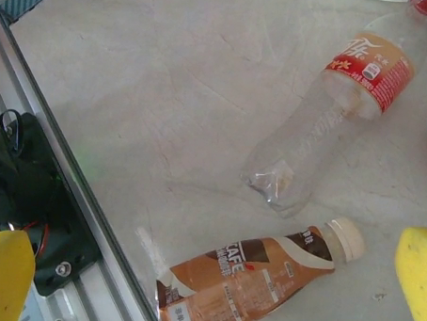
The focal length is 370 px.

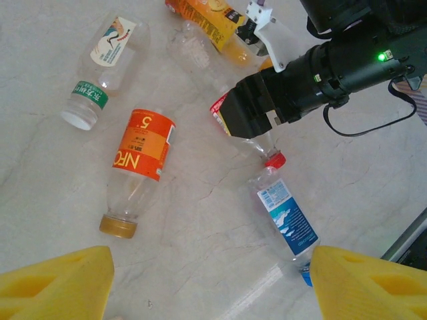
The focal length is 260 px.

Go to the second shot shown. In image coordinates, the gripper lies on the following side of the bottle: right.
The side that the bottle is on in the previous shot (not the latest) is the right.
